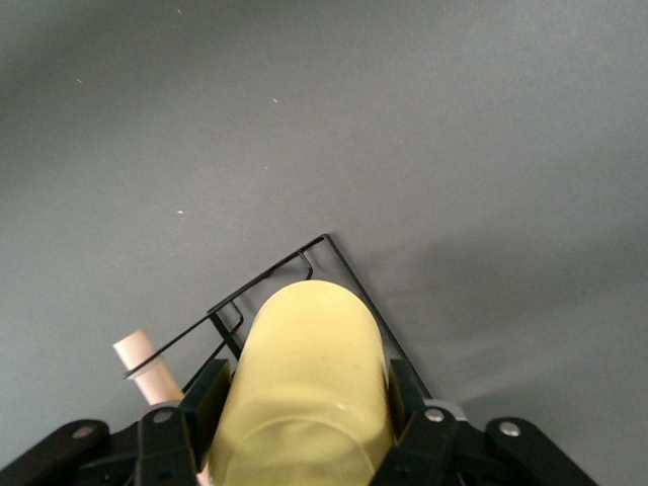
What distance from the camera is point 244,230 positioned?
0.345 meters

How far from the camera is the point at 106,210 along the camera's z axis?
367mm

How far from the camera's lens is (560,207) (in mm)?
297

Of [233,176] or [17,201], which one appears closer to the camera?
[233,176]

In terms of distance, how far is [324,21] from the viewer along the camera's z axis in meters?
0.307

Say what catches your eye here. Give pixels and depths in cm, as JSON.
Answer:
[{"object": "yellow cup", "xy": [303, 375], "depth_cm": 12.6}]

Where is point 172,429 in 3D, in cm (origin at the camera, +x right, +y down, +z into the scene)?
(-4.3, 5.1, 10.8)

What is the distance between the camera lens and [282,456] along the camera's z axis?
115 mm

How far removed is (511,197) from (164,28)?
1.047ft

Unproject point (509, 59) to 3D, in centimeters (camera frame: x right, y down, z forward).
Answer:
(13.6, -13.7, 28.8)

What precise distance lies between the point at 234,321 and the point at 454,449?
0.286m

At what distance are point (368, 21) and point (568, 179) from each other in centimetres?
19.5

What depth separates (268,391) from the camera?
0.402ft

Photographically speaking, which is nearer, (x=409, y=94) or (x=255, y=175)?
(x=409, y=94)

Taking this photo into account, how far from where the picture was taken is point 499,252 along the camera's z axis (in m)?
0.310

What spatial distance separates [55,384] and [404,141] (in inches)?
16.83

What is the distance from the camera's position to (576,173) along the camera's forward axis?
0.292 meters

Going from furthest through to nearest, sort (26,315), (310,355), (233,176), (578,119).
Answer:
(26,315), (233,176), (578,119), (310,355)
